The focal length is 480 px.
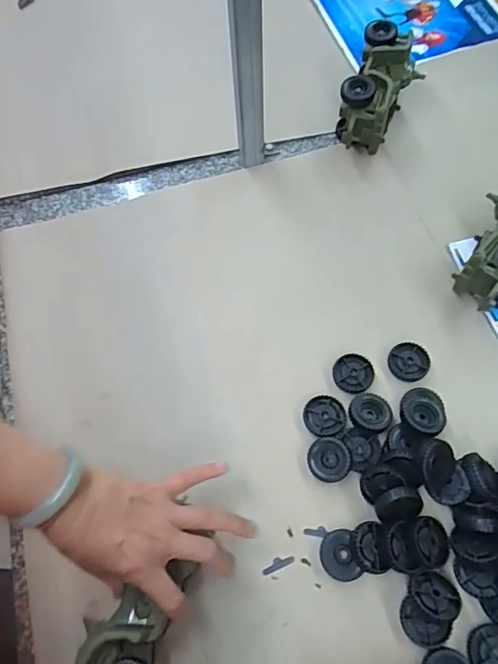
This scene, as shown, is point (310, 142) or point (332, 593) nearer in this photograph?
point (332, 593)

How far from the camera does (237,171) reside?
676 mm

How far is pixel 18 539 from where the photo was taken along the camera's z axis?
48.4cm

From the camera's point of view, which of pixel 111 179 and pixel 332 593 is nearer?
pixel 332 593

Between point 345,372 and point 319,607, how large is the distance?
23.1 cm

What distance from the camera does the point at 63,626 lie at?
0.467 metres

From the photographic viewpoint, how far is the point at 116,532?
1.205ft

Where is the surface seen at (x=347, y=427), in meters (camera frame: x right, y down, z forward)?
(0.104, 0.100, 0.506)

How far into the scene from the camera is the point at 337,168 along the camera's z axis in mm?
687

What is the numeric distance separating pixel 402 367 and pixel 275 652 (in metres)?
0.306

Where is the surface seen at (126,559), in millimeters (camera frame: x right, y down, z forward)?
(-93, 172, 365)

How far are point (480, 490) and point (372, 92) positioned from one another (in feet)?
1.636

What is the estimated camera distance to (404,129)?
2.246ft

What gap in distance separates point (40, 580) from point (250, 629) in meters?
0.217

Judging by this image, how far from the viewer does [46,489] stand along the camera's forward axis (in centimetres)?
34.7

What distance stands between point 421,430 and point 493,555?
0.123 m

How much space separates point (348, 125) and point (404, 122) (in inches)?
3.97

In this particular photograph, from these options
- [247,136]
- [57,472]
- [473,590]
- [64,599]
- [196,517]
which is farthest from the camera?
[247,136]

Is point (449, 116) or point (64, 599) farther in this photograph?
point (449, 116)

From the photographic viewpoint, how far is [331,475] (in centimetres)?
48.1

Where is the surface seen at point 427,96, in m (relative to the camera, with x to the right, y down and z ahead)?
(0.258, -0.340, 0.696)

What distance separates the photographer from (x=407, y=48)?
673 mm

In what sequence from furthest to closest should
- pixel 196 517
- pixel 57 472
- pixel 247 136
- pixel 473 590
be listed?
pixel 247 136 → pixel 473 590 → pixel 196 517 → pixel 57 472
